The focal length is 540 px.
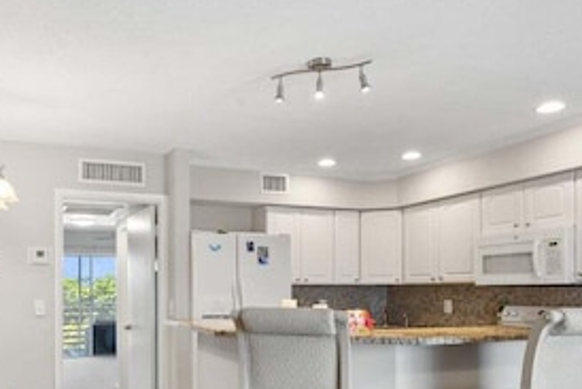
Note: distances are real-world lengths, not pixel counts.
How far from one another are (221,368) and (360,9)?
1883 mm

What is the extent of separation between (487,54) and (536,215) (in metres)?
1.80

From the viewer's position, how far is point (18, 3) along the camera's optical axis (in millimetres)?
2187

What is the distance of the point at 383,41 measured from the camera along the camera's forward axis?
9.13 ft

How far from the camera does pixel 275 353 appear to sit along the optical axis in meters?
2.06

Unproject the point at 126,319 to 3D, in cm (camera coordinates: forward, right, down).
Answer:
(547, -178, 135)

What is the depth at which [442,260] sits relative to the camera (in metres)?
5.08

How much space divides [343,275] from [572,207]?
2021 mm

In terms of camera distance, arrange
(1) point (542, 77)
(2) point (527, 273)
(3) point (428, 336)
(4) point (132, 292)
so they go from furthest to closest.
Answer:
1. (4) point (132, 292)
2. (2) point (527, 273)
3. (1) point (542, 77)
4. (3) point (428, 336)

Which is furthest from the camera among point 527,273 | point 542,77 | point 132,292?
point 132,292

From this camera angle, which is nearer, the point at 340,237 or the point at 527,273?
the point at 527,273

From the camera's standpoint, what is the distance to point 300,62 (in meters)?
2.94

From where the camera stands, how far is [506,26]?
2.74 metres

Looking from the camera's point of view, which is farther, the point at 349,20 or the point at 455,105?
the point at 455,105

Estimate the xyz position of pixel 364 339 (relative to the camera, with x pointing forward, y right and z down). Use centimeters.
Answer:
(225, 29, 61)

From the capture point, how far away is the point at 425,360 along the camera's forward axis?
249 cm

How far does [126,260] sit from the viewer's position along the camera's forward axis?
5.48 meters

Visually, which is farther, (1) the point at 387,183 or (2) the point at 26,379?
(1) the point at 387,183

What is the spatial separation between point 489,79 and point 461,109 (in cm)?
50

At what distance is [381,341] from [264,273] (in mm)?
2458

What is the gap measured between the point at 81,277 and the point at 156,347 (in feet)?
22.4

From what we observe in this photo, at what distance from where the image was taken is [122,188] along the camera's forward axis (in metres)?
4.33

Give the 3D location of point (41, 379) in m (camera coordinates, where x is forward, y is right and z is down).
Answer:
(3.76, -1.93, 1.42)
